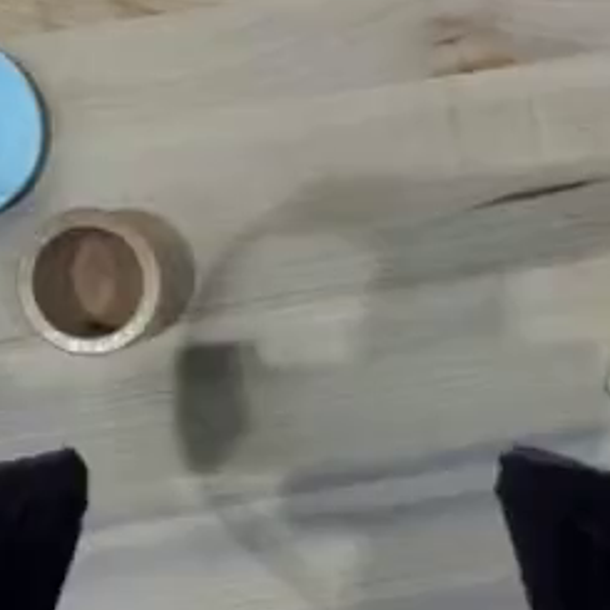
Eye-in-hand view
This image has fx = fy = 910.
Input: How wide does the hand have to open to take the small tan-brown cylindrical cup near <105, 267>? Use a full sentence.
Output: A grasp on the small tan-brown cylindrical cup near <105, 267> requires a jaw opening of about 2.2 inches.
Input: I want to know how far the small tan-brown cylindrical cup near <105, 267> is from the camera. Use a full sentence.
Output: From where the picture was taken, the small tan-brown cylindrical cup near <105, 267> is about 15.0 inches away.
